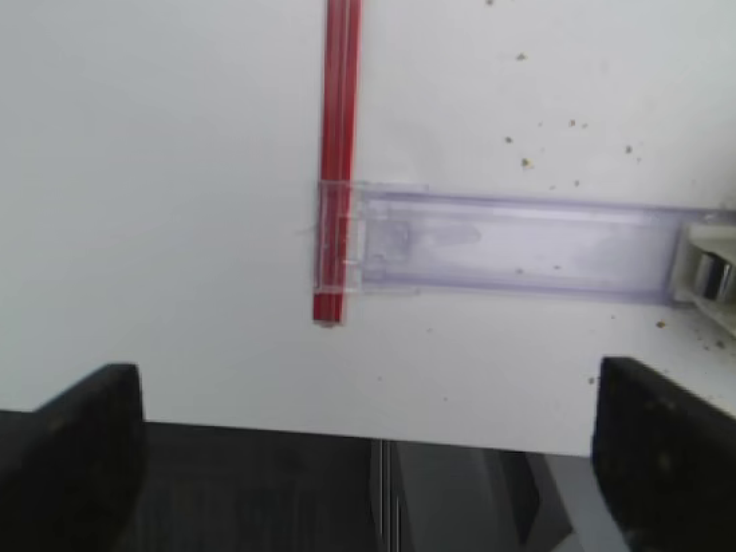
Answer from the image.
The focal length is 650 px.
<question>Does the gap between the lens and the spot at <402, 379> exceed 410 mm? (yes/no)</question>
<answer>No</answer>
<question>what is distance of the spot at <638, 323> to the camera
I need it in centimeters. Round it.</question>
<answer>23 cm</answer>
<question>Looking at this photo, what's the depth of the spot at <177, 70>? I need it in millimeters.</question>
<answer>207 mm</answer>
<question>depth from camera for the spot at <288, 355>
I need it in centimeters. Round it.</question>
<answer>24 cm</answer>
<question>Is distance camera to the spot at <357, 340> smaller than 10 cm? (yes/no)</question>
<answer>No</answer>
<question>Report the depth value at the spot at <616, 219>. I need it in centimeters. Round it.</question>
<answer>22 cm</answer>
